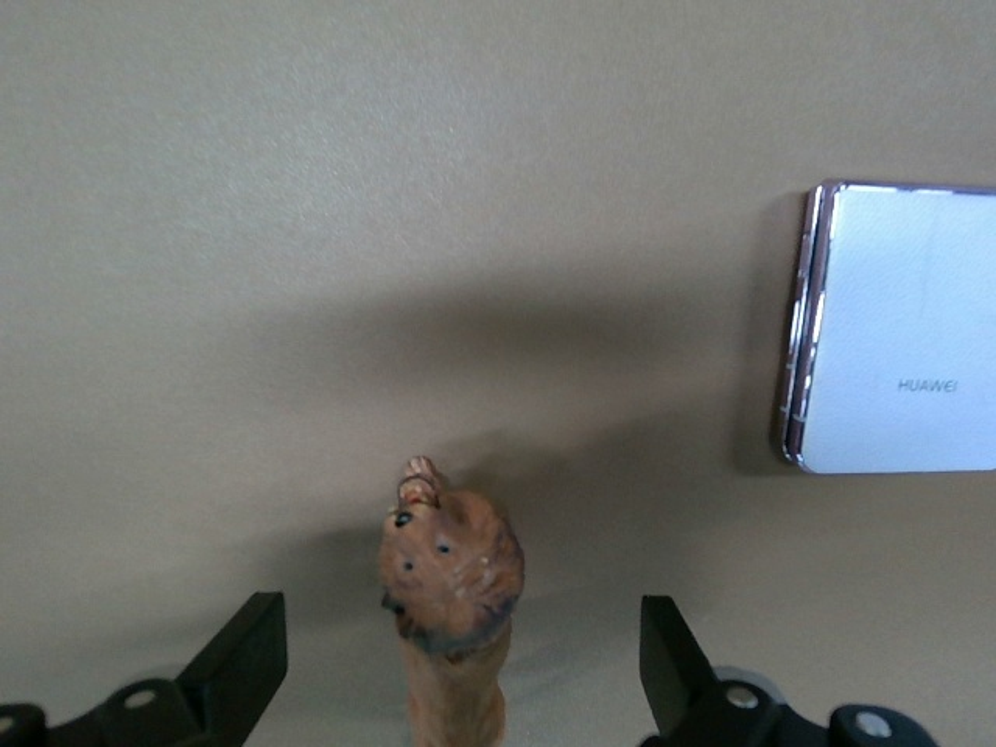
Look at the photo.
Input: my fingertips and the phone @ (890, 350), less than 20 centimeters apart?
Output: yes
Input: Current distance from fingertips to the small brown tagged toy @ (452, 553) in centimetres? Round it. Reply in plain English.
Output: Distance from the fingertips to the small brown tagged toy @ (452, 553): 4 centimeters.
